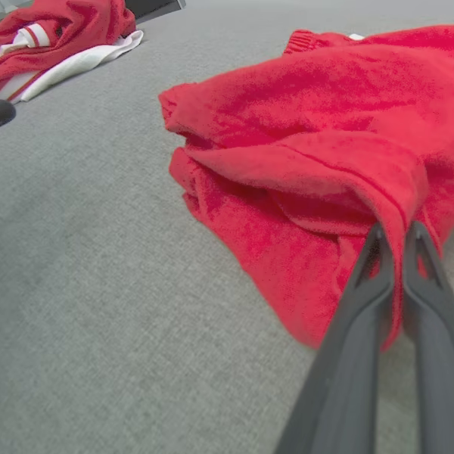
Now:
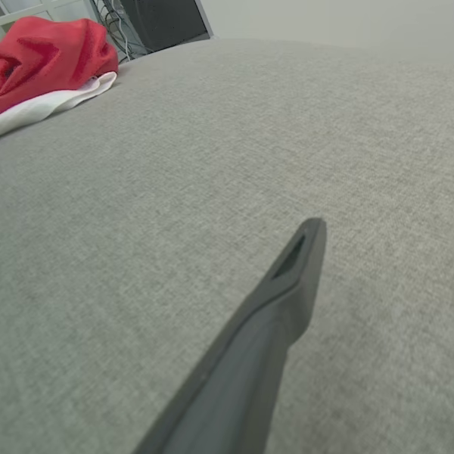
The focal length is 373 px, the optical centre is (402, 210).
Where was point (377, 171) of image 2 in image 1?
hidden
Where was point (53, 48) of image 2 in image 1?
[93, 10]
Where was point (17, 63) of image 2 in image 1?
[67, 23]
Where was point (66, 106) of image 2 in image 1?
[111, 57]
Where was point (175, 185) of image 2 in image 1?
hidden
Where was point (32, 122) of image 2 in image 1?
[84, 71]
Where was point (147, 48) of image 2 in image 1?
hidden
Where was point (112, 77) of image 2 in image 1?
[140, 34]
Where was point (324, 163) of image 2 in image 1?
hidden
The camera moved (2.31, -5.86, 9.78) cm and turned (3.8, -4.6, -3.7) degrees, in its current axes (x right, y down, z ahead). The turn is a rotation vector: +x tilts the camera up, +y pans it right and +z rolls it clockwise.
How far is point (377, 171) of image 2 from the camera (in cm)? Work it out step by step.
Match in image 1: hidden, so can't triangulate
Depth by eye: about 16.4 cm
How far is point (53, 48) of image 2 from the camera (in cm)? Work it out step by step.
Match in image 1: (93, 10)
Lens distortion: too large to triangulate
Depth by eye: about 29.2 cm
